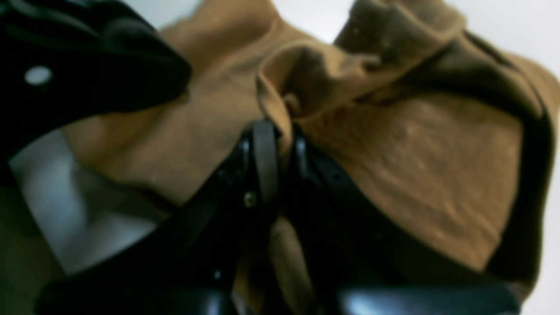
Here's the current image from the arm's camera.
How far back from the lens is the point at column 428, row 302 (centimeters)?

3.7 cm.

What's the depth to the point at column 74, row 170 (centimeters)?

14.5 cm.

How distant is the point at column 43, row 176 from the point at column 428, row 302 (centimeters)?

20.1 cm.

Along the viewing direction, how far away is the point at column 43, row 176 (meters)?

0.145 m.

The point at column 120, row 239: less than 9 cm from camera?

No.

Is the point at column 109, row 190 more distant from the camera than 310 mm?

No.

